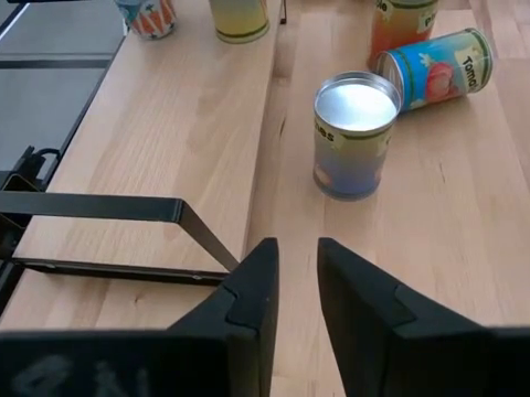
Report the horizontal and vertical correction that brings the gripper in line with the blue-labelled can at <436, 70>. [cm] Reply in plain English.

In the wrist camera view, aligning the jaws with the blue-labelled can at <436, 70> takes a move of 15.5 centimetres to the right and 5.1 centimetres up.

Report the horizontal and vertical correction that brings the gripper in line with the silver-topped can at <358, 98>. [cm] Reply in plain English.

In the wrist camera view, aligning the jaws with the silver-topped can at <358, 98> takes a move of 6.2 centimetres to the right and 3.0 centimetres up.

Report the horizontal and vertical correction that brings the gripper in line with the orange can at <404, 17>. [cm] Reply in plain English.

In the wrist camera view, aligning the jaws with the orange can at <404, 17> takes a move of 12.8 centimetres to the right and 10.2 centimetres up.

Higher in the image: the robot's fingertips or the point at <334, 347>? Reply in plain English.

In the image, the robot's fingertips appear higher than the point at <334, 347>.

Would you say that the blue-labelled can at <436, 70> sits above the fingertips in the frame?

Yes.

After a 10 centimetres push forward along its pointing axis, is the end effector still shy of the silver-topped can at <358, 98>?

Yes

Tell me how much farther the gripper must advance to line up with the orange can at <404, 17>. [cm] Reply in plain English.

Along where the gripper points, the separation between its tips and the orange can at <404, 17> is 30.7 centimetres.

